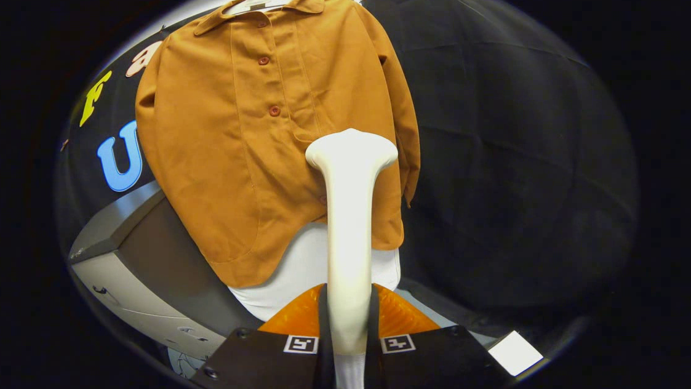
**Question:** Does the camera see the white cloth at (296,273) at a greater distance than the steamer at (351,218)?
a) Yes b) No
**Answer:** a) Yes

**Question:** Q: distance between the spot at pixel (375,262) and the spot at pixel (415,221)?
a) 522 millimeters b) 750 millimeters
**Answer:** a) 522 millimeters

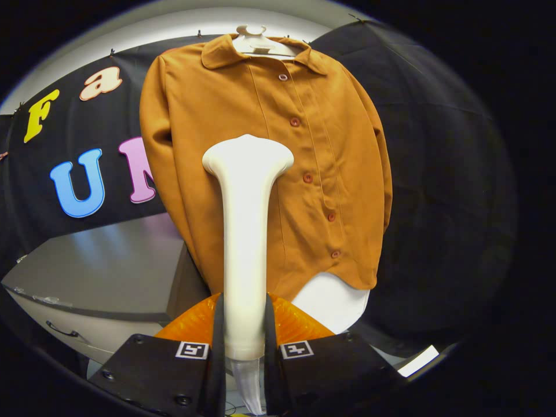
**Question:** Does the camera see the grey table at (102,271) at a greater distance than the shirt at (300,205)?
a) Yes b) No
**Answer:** b) No

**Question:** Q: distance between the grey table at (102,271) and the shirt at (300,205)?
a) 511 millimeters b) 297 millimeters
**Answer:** b) 297 millimeters

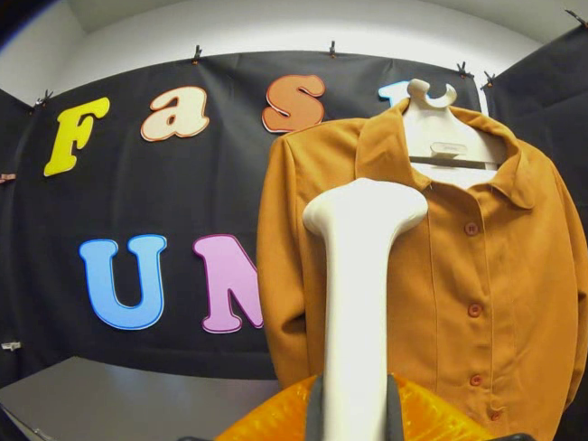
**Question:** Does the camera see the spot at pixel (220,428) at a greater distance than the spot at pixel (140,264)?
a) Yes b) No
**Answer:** b) No

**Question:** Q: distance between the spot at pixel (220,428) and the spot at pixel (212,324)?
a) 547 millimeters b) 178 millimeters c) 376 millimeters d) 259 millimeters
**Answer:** a) 547 millimeters

